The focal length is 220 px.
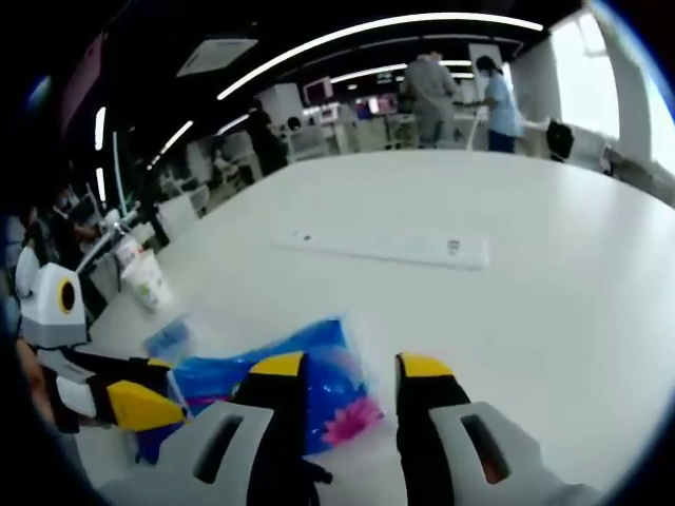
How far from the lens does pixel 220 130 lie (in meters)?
3.802

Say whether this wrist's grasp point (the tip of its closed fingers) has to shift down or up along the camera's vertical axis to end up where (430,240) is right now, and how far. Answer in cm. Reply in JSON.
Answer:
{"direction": "up", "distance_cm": 7.4}

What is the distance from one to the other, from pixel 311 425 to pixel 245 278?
0.735ft

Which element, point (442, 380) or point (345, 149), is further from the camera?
point (345, 149)

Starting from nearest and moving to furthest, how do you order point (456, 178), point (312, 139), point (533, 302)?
point (533, 302) < point (456, 178) < point (312, 139)

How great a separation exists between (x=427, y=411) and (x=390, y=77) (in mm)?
3372

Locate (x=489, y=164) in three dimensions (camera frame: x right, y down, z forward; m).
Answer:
(0.371, -0.241, 0.466)

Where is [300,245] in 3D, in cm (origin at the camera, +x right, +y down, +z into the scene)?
(-6.9, -1.6, 31.5)

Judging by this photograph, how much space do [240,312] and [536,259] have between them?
0.339 m

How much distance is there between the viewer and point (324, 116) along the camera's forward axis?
9.510 ft

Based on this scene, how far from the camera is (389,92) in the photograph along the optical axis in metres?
2.442

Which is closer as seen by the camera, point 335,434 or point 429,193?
point 335,434

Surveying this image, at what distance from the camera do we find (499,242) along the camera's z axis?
0.736 ft

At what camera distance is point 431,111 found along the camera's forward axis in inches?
71.15

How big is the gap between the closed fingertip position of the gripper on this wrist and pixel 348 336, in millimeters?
51

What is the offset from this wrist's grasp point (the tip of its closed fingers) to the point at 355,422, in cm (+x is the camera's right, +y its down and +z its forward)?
(-0.7, 3.2, -3.4)

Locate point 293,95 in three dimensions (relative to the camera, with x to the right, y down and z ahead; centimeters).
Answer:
(-133.4, -391.9, 427.9)

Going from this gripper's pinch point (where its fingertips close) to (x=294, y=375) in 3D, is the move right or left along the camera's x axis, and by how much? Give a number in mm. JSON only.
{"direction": "left", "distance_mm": 33}

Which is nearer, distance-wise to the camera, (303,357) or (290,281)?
(303,357)

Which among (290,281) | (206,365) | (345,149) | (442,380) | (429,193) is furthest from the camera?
(345,149)

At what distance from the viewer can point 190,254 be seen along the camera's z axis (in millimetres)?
398

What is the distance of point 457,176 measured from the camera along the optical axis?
0.421 m

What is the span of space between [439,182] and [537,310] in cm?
32.8

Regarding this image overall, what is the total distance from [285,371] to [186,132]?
561.3 centimetres

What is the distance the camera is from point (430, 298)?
0.188m

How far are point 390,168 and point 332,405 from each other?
1.830ft

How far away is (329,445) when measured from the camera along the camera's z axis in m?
0.088
